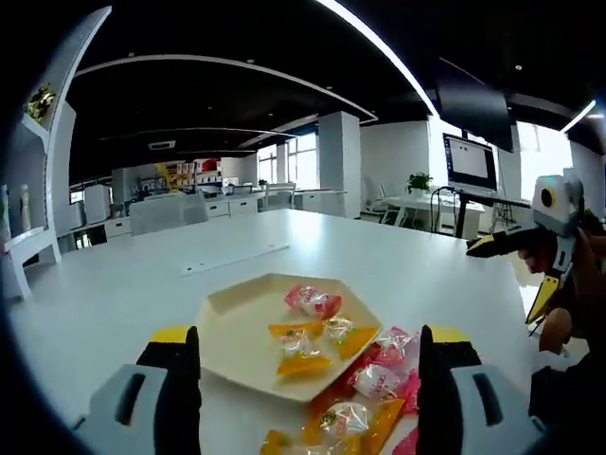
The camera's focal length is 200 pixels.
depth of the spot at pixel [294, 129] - 518 cm
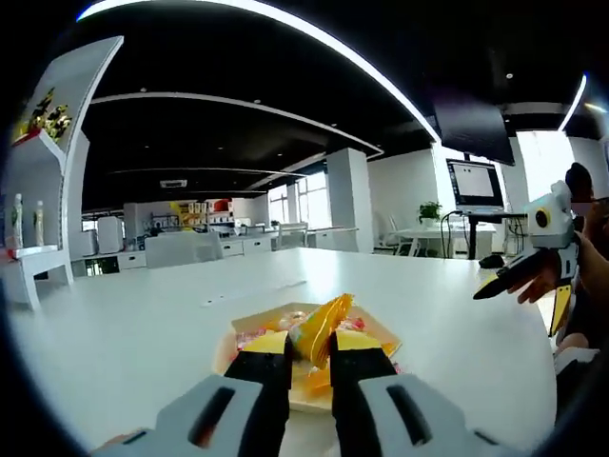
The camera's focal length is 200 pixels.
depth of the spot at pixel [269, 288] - 50 cm
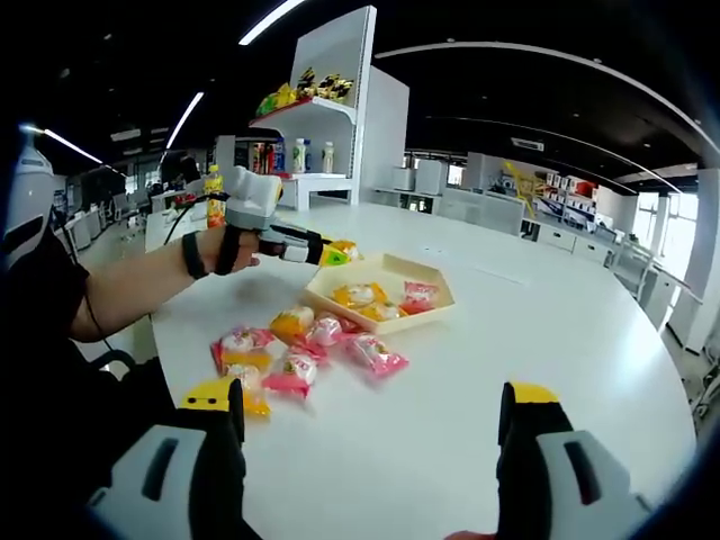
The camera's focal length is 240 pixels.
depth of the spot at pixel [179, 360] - 19 cm
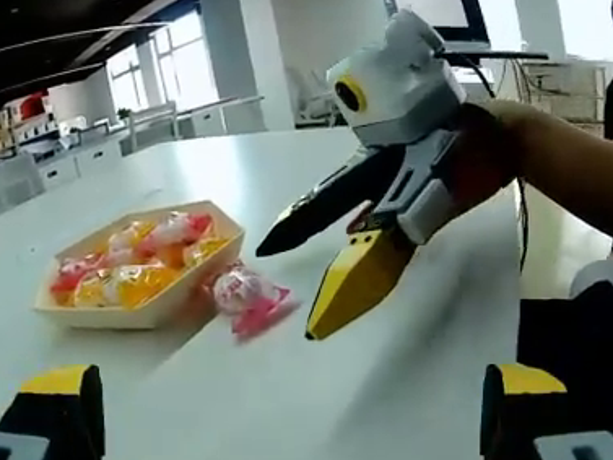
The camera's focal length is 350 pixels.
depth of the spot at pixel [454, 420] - 13 cm
